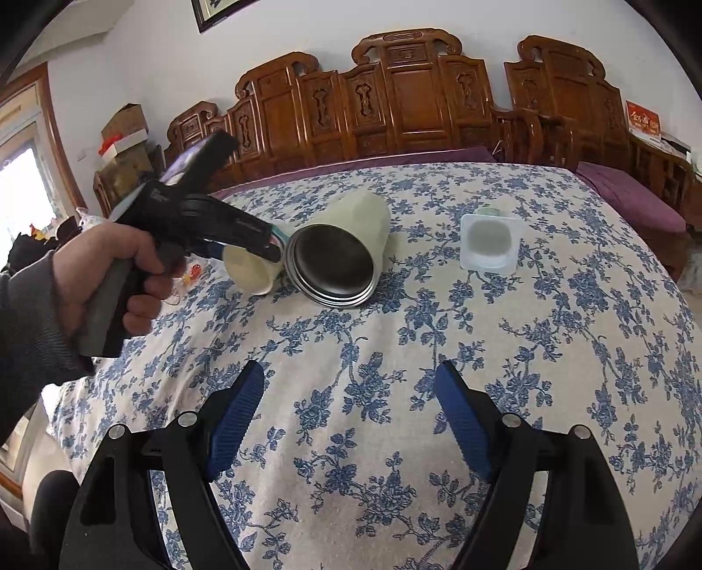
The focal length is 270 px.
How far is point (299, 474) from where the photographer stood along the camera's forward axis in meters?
0.16

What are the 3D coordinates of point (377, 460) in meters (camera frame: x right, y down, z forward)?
(0.019, 0.110, 0.155)

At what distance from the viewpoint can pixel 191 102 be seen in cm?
124.7

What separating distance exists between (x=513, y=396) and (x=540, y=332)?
2.78 inches

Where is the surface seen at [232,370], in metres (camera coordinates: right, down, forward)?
(-0.115, 0.074, 0.242)

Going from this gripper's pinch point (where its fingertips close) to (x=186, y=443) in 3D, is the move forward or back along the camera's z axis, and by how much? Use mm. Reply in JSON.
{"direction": "back", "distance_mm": 71}

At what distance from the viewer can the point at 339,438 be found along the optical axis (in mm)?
172

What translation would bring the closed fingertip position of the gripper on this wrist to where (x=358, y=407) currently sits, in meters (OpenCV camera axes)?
(0.005, 0.046, 0.060)

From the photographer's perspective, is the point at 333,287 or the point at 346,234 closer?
the point at 346,234

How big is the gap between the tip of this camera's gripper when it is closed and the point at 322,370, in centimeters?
10.0

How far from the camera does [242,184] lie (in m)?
1.39

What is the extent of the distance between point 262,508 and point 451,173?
0.61m

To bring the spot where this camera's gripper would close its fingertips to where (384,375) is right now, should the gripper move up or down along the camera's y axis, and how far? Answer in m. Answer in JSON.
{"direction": "down", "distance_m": 0.026}

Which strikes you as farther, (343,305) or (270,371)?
(343,305)

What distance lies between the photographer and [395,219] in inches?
15.52

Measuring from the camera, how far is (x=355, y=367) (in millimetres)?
215

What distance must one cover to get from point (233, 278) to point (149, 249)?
15.6 cm

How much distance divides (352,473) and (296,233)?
0.20m

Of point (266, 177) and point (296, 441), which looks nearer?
point (296, 441)

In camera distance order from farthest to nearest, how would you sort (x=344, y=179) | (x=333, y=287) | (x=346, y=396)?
(x=344, y=179) > (x=333, y=287) > (x=346, y=396)

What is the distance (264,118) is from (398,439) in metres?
1.59

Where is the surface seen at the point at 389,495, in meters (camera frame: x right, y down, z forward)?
(0.025, 0.126, 0.135)

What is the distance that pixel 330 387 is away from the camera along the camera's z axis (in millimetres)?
208

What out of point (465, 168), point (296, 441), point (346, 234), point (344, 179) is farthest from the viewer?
point (344, 179)

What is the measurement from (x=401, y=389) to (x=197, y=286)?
350 millimetres

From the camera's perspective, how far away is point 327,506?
136 millimetres

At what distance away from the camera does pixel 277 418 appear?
194mm
